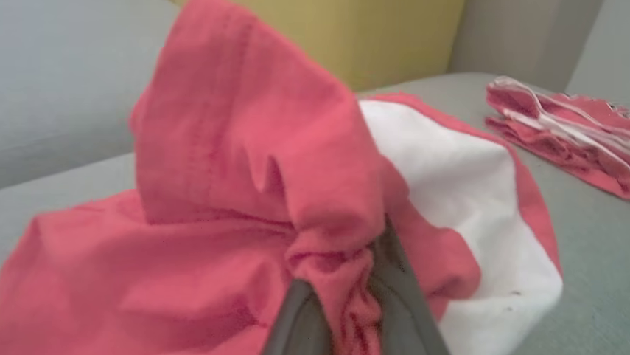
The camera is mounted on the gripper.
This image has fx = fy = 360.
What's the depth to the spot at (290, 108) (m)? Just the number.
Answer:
0.08
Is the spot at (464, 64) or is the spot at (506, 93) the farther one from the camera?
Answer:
spot at (464, 64)
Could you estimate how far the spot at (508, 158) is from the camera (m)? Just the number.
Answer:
0.11
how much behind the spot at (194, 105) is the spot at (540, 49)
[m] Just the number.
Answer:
0.56
